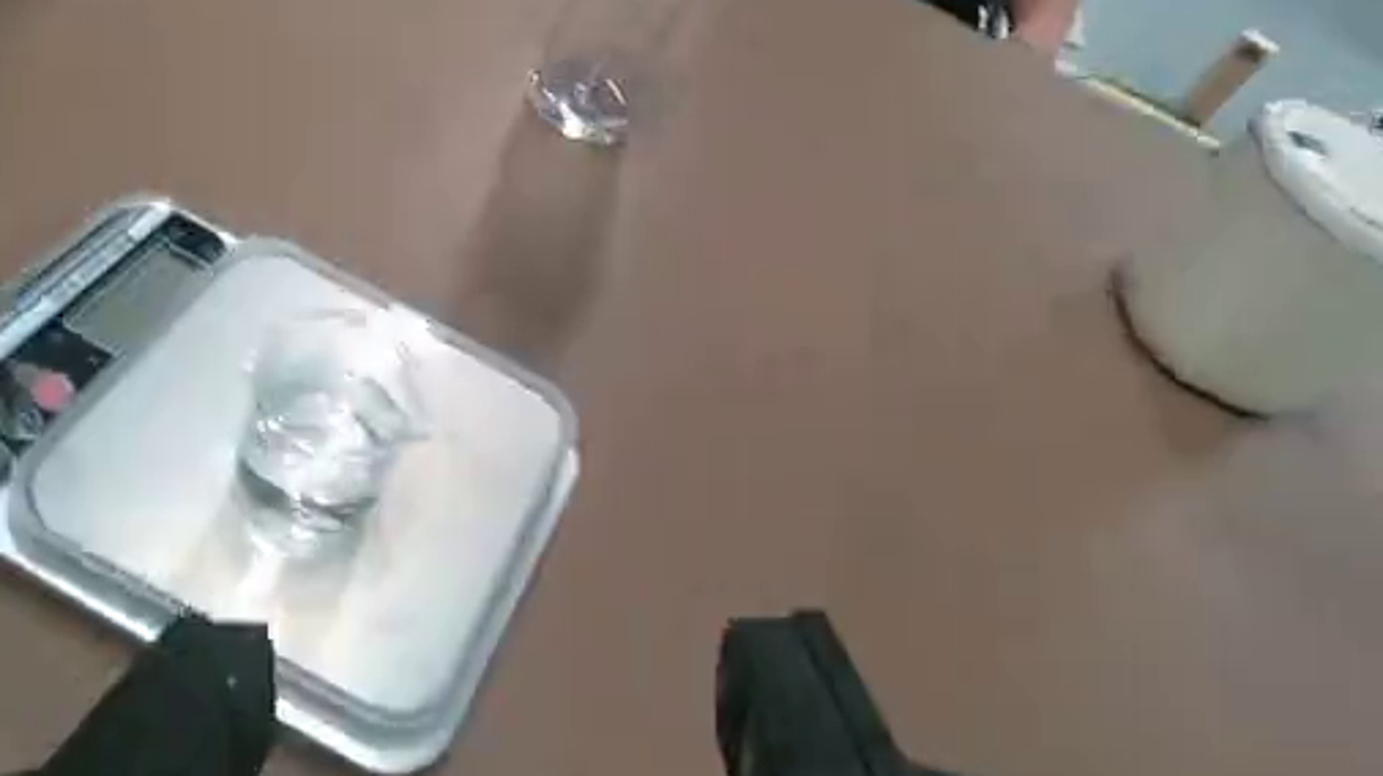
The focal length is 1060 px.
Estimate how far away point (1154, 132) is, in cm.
85.2
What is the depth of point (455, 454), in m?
0.368
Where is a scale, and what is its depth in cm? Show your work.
Position in the image: (75, 364)
Endpoints: (121, 631), (330, 268)
Size in the image = √((330 - 121)² + (631 - 268)²) = 419 px
Actual size ≈ 14.7 cm
Distance = focal length × actual size / size in the image = 1060 × 14.7 / 419 = 37.2 cm
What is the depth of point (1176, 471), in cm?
56.7
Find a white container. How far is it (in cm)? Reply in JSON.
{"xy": [1294, 277], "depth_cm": 55.7}
